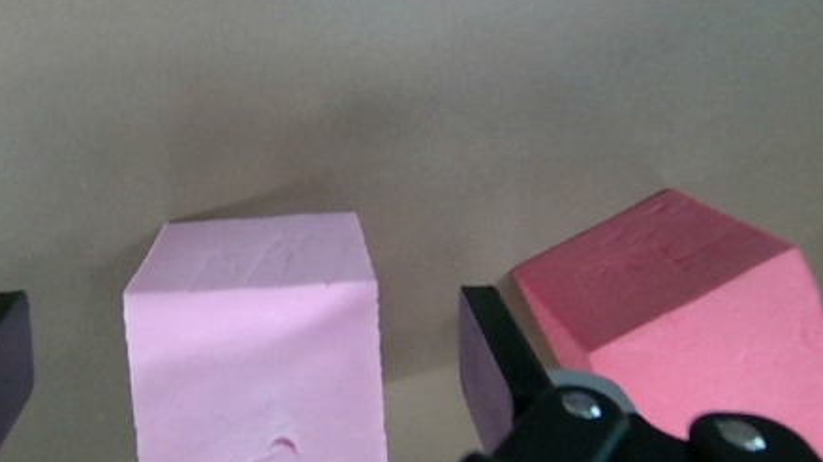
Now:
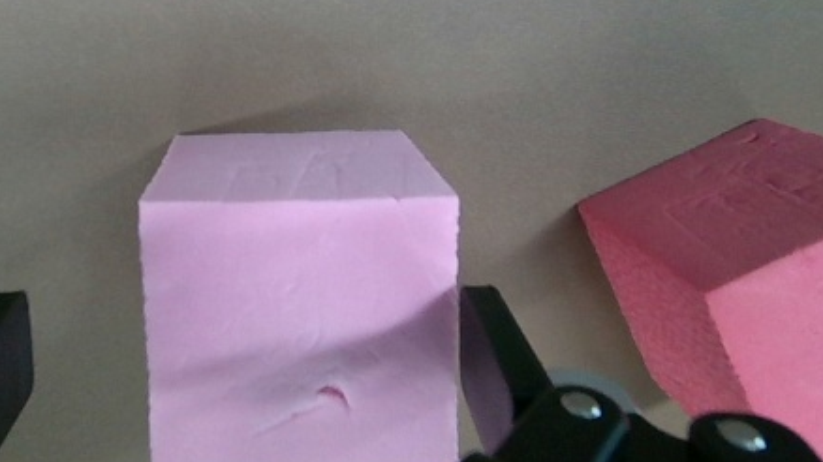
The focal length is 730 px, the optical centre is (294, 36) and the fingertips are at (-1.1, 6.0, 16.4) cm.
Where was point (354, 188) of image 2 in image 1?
[296, 275]
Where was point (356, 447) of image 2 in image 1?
out of view
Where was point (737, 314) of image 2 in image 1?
[617, 369]
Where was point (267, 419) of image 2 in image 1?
out of view
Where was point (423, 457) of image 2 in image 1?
out of view
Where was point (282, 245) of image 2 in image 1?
[238, 323]
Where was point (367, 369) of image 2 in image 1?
[311, 423]
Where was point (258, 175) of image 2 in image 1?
[223, 263]
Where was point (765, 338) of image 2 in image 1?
[642, 389]
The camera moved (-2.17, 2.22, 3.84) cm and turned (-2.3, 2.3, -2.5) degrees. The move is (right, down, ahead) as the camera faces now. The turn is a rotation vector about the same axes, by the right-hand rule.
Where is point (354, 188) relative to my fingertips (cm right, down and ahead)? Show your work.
Same point in image 1: (296, 275)
Lens distortion: small
With the camera's turn undone = (296, 275) rotated by (2.3, -2.3, 2.5) degrees = (257, 242)
Shift in x = 257 - 354 = -97 px
Pixels from centre = 257 - 294 = -37 px
Depth = (focal length * move right - pixels from centre * move ahead) / shift = (730 * (-2.17) - (-37) * 3.84) / (-97) = (-1584.1 - (-142.08)) / (-97) = -1442.02 / (-97) = 14.9 cm
Right of the camera = (x - centre x) * depth / focal length = (354 - 294) * 14.9 / 730 = 1.2 cm
Down from the camera = (y - centre y) * depth / focal length = (188 - 36) * 14.9 / 730 = 3.1 cm
From the fingertips = (right, down, depth) - fingertips = (1.2, 3.1, 14.9) - (-1.1, 6.0, 16.4) = (2.3, -2.9, -1.5) cm
Would the fingertips close on that exact spot? no
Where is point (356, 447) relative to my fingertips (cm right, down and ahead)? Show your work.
Same point in image 1: out of view, so can't triangulate
Depth ~ 14.6 cm
Right of the camera = (x - centre x) * depth / focal length = (356 - 294) * 14.6 / 730 = 1.2 cm
Down from the camera = (y - centre y) * depth / focal length = (447 - 36) * 14.6 / 730 = 8.2 cm
From the fingertips = (right, down, depth) - fingertips = (1.2, 8.2, 14.6) - (-1.1, 6.0, 16.4) = (2.3, 2.2, -1.8) cm
Would the fingertips close on that exact spot? no
